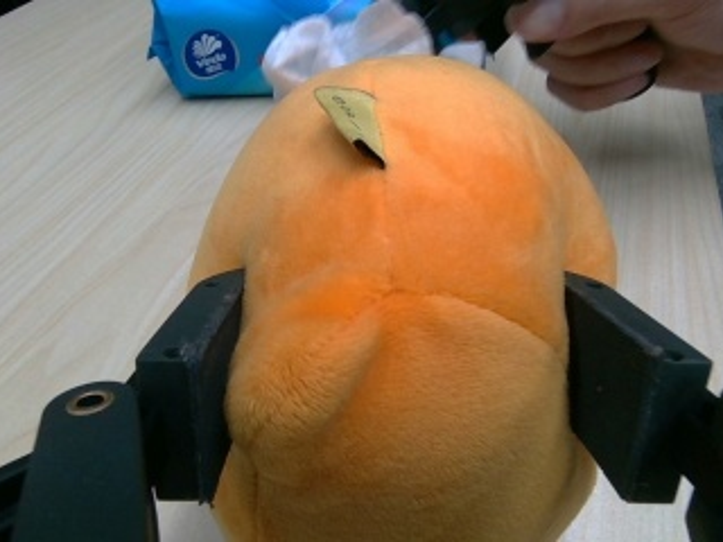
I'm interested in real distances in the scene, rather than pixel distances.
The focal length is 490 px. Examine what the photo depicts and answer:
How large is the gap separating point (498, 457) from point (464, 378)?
12 mm

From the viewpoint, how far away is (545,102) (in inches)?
11.78

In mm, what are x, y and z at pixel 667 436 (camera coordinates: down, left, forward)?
(23, -42, 67)

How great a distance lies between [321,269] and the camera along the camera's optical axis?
7.1 cm

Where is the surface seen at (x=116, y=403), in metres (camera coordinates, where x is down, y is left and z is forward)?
(0.017, 0.031, 0.061)

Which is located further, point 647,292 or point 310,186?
point 647,292

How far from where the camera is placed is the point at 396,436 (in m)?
0.06

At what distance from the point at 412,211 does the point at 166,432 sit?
0.150ft

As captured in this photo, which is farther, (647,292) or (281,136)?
(647,292)

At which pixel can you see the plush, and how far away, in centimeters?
(405,328), 6.7 centimeters

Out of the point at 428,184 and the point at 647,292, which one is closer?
the point at 428,184

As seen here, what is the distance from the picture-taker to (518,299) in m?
0.07

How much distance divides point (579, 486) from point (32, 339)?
211 millimetres

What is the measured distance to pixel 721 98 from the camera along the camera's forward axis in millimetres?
1378

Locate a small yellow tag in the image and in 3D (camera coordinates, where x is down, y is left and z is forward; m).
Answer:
[353,116], at (-0.024, 0.001, 0.077)

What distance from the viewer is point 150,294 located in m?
0.21

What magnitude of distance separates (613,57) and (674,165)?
8.7cm

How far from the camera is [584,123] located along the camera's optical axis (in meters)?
0.28

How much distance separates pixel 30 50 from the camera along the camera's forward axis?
1.326ft
